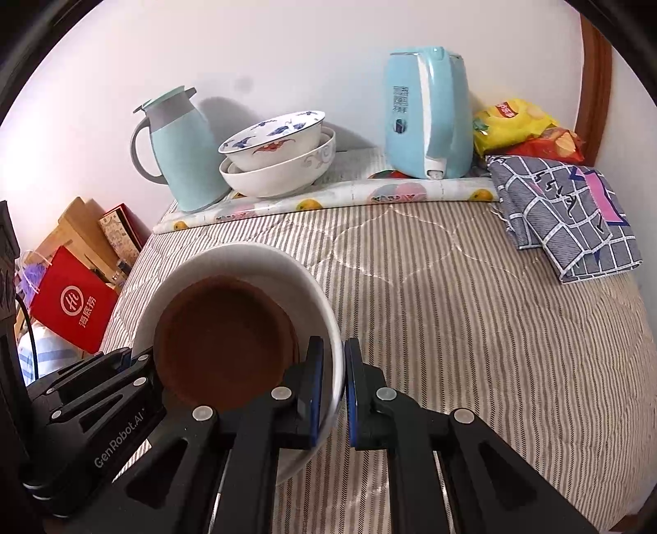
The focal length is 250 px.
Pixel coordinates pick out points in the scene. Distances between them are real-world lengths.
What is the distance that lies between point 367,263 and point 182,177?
14.08 inches

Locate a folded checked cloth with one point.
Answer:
[567, 214]

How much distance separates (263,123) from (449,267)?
0.41 metres

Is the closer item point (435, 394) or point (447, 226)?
point (435, 394)

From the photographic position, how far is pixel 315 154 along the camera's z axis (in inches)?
12.23

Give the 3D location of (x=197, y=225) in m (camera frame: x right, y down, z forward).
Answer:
(-0.238, -0.096, 0.389)

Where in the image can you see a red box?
(74, 304)

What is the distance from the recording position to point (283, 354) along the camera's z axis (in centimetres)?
11.0

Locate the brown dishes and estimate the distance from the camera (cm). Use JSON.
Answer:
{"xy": [222, 349], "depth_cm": 11.5}

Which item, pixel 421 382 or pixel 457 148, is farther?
pixel 457 148

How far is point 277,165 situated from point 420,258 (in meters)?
0.21

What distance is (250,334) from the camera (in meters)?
0.12

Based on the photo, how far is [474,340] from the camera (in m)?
0.21

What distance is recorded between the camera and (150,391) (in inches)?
3.06

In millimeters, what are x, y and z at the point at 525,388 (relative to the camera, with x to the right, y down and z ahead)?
(178, 100, 168)

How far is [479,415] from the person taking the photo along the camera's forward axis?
0.547 ft

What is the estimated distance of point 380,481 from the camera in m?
0.15

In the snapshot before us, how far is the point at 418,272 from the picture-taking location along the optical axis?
0.27 metres

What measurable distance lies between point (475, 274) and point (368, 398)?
8.96 inches

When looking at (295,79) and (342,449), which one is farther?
(295,79)
